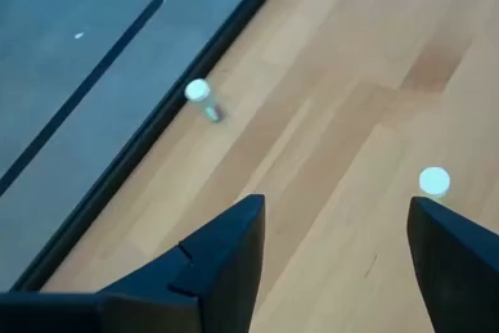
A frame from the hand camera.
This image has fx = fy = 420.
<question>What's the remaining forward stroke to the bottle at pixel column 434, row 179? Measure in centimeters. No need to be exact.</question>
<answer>~24 centimeters</answer>
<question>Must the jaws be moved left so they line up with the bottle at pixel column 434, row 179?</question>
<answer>no</answer>
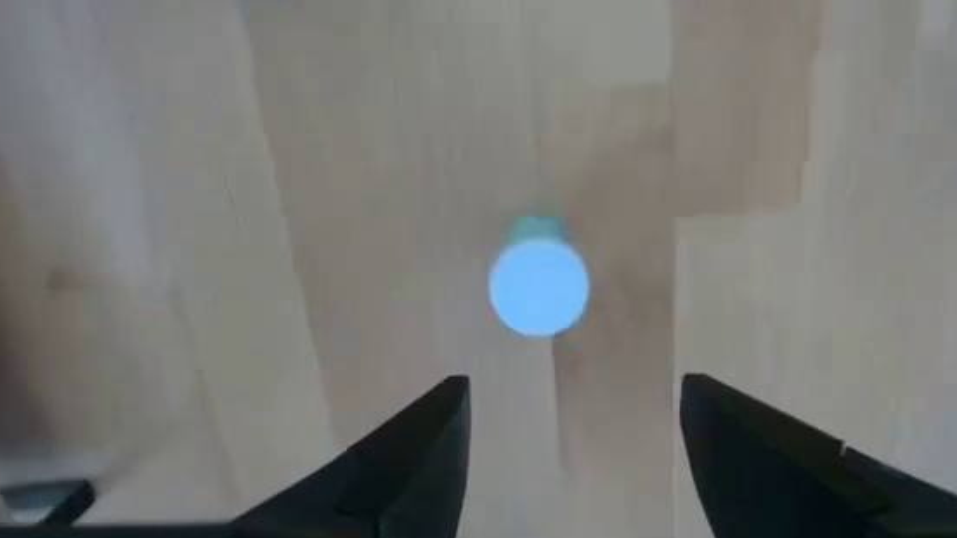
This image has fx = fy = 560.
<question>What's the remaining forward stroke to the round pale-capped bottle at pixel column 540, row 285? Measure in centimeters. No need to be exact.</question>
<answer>~4 centimeters</answer>
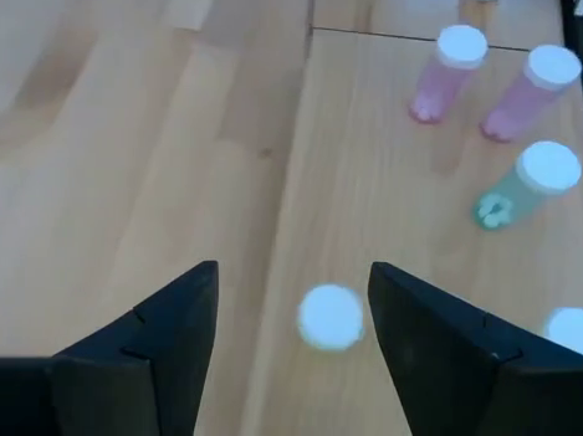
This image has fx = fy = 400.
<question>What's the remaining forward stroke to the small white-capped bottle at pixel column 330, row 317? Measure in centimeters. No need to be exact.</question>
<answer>~5 centimeters</answer>
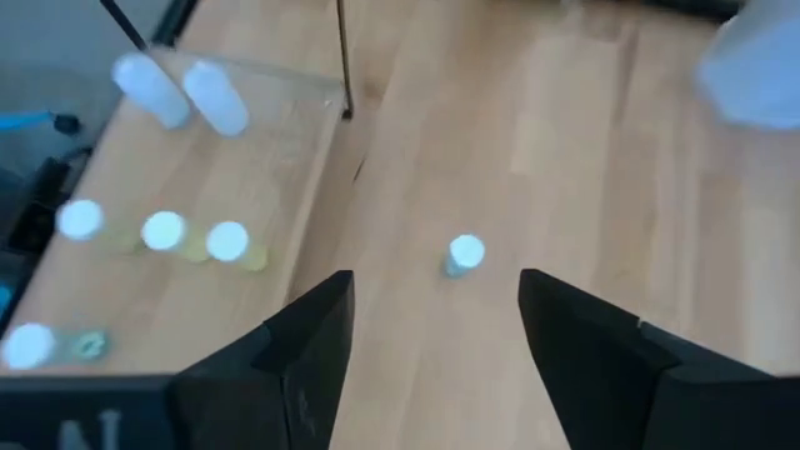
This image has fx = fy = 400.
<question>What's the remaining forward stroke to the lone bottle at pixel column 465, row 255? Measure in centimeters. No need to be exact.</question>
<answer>~19 centimeters</answer>
